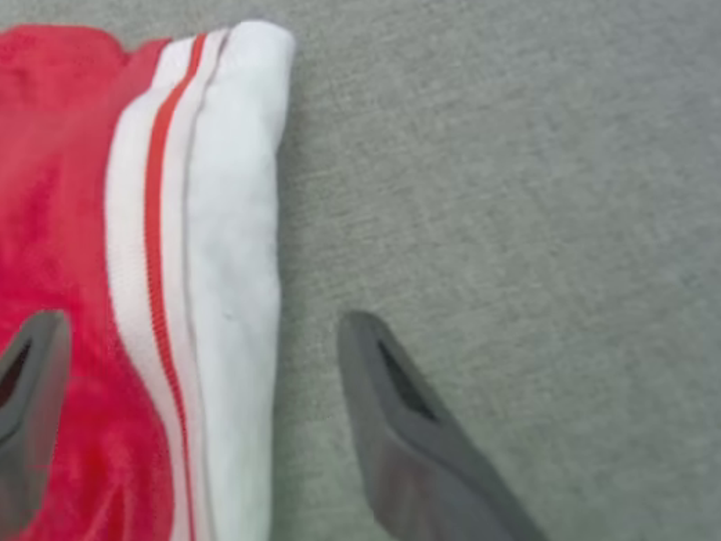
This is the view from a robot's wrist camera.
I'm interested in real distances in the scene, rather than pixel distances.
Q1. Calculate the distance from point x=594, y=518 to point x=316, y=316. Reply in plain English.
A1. Around 6.3 centimeters.

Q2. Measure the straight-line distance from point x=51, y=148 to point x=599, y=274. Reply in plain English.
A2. My estimate is 12.0 centimeters.

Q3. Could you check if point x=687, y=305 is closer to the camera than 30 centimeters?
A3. Yes.

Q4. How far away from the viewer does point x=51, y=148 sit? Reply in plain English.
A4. About 14.4 centimeters from the camera.

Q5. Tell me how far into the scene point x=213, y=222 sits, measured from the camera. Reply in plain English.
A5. The depth is 13.5 centimeters.

